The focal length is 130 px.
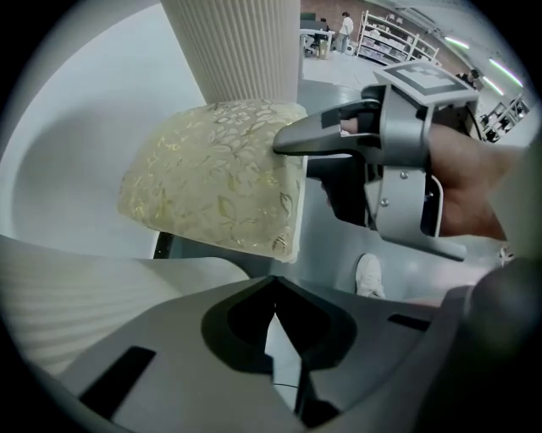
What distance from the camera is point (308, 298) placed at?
7.1 centimetres

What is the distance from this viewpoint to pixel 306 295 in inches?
2.90

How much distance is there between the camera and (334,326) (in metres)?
0.045

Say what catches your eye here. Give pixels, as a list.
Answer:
- distant shelving [385,41]
